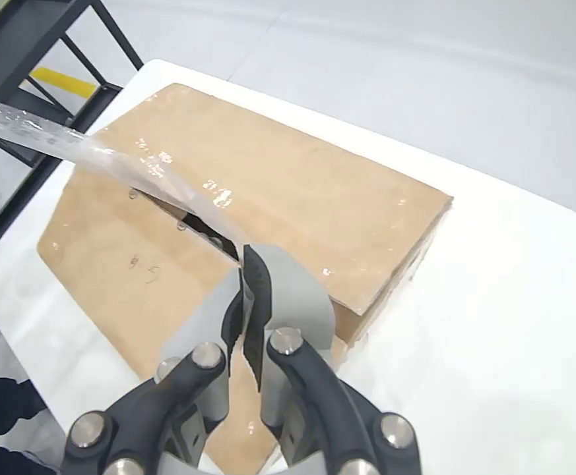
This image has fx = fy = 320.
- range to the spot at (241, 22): 1695 mm
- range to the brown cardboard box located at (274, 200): 249 mm
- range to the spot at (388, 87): 1329 mm
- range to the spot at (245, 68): 1550 mm
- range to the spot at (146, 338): 234 mm
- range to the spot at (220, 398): 80 mm
